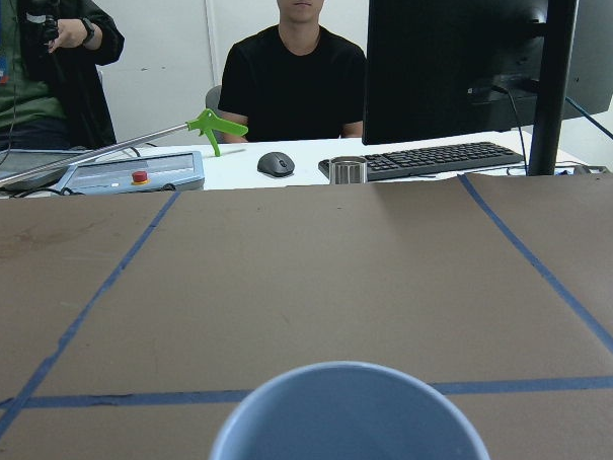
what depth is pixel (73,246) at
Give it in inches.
Pixel (73,246) sits about 20.4 in away.
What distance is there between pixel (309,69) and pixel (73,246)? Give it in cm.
Approximately 107.3 cm.
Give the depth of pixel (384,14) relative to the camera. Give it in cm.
Its depth is about 63.2 cm.
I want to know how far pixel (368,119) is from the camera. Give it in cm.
Pixel (368,119) sits about 69.5 cm away.
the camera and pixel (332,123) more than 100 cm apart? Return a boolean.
true
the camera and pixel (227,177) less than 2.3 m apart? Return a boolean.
true
